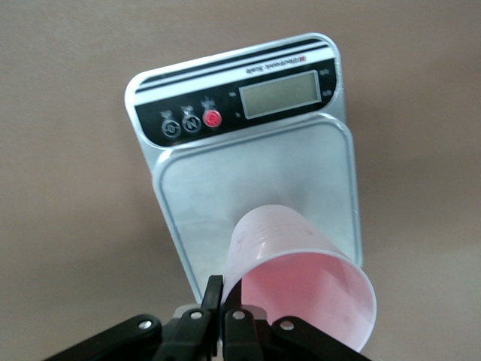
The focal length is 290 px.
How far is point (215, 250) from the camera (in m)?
0.226
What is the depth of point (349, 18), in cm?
21.0
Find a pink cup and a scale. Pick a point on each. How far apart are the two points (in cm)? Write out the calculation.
Pink cup: at (294, 274), depth ≈ 20.2 cm
Scale: at (241, 129), depth ≈ 20.9 cm
Offset across the image ≈ 10.8 cm
Depth offset = 20.9 - 20.2 = 0.7 cm
Straight-line distance = √(offset across the image² + depth offset²) = √(10.8² + 0.7²) = 10.8 cm
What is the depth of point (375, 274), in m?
0.302
